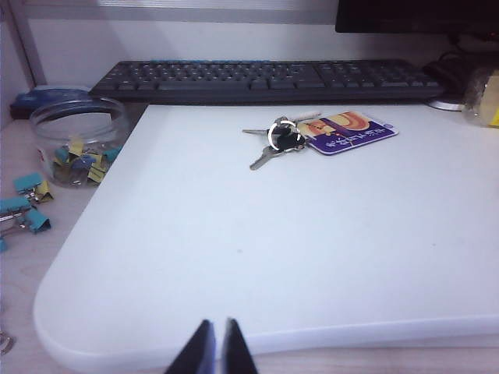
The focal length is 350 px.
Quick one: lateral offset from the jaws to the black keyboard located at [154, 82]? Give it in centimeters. 12.3 left
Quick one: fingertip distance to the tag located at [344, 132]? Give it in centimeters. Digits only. 32.4
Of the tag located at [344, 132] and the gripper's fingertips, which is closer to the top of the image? The tag located at [344, 132].
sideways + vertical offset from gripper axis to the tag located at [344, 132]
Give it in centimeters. 10.2 right, then 5.4 down
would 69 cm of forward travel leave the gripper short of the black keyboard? No.
